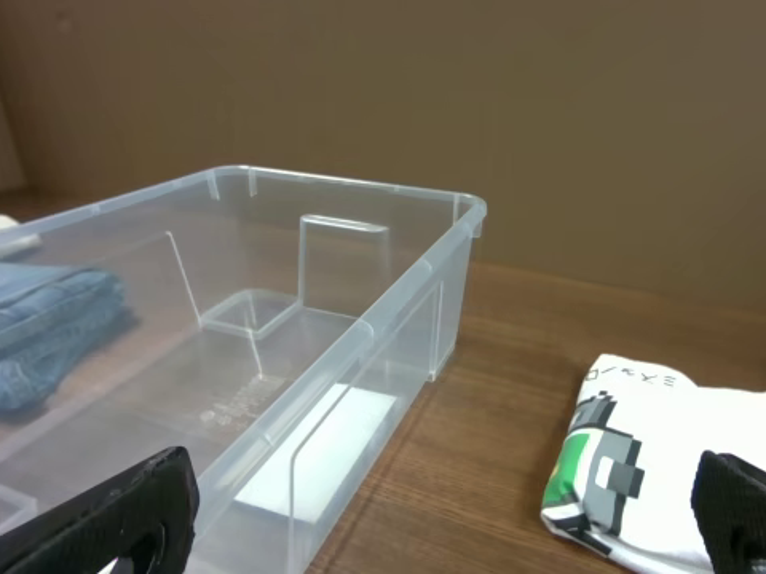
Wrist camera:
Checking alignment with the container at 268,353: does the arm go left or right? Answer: Left
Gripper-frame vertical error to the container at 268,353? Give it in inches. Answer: 6.6 in down
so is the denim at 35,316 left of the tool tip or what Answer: Yep
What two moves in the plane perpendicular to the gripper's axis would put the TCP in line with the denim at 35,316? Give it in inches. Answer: 11.5 in left; 3.7 in down
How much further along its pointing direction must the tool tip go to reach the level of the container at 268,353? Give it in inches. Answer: 12.2 in
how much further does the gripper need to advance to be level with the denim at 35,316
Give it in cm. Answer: 23.7 cm
